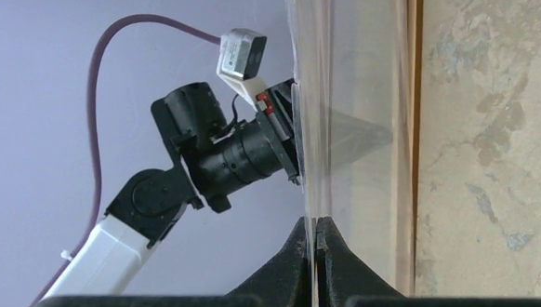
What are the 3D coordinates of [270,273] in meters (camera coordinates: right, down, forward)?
(0.000, 0.027, 0.091)

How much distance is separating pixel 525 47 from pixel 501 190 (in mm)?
95

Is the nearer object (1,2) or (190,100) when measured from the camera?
(190,100)

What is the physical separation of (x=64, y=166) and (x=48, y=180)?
29 millimetres

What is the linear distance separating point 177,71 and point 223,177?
0.193 metres

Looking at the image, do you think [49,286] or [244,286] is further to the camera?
[49,286]

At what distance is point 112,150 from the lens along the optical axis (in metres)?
0.568

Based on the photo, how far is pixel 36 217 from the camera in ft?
1.908

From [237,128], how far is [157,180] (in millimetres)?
94

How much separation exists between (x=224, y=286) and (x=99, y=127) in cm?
31.8

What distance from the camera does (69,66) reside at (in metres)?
0.526

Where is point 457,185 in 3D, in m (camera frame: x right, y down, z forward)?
(0.153, 0.026, 0.313)

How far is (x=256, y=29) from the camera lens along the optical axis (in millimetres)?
545

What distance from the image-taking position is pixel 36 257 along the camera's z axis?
0.600 metres

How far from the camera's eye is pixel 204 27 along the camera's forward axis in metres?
0.536

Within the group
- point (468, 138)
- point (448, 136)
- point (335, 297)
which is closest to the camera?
point (335, 297)

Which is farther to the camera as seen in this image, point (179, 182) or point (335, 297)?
point (179, 182)

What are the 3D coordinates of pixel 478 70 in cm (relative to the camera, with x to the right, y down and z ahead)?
(14.9, -6.0, 27.7)

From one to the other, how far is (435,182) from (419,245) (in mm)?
78

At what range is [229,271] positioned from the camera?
2.205ft

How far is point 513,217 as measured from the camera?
0.251 m

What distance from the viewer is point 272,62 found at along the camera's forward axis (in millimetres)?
562

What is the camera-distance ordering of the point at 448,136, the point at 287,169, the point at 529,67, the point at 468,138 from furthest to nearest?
the point at 287,169 > the point at 448,136 > the point at 468,138 > the point at 529,67
